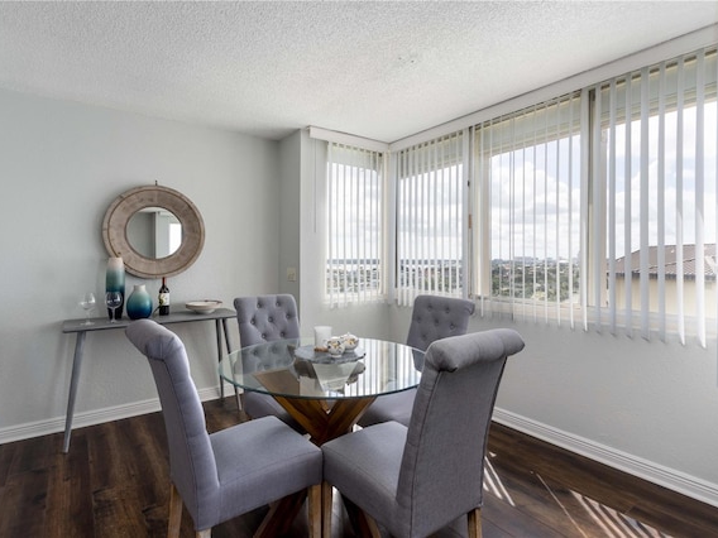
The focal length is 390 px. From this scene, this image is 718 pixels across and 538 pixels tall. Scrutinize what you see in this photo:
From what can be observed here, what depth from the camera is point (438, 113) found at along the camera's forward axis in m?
3.20

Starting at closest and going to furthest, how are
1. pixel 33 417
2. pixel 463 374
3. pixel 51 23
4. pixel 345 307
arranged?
pixel 463 374
pixel 51 23
pixel 33 417
pixel 345 307

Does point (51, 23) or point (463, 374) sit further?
point (51, 23)

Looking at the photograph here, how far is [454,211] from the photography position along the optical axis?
3.42m

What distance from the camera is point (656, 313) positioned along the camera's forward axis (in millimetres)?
2291

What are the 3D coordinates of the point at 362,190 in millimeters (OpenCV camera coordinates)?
(29, -791, 3938)

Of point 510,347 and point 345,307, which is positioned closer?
point 510,347

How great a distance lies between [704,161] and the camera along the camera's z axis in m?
2.09

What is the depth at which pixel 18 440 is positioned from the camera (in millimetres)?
2654

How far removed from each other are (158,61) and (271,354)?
1.85 m

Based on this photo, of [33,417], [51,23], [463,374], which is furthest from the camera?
[33,417]

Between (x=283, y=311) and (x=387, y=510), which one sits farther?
(x=283, y=311)

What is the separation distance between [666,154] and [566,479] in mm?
1895

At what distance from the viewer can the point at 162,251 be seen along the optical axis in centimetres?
323

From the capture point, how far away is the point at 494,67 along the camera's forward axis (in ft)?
8.02

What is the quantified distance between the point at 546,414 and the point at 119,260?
328 centimetres

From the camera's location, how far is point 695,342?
84.4 inches

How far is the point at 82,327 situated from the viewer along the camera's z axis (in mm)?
2585

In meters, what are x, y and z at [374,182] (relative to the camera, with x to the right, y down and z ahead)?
(0.16, -0.89, 4.03)

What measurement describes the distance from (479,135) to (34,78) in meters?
3.17

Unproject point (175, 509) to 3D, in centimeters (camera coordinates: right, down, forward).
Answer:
(-72, 94, 152)

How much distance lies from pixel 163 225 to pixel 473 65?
2.62 m

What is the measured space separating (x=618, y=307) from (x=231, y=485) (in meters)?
2.36
